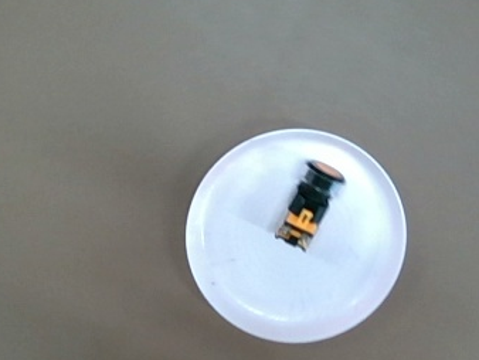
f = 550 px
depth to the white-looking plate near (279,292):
0.49 m
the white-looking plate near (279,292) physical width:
0.19 m
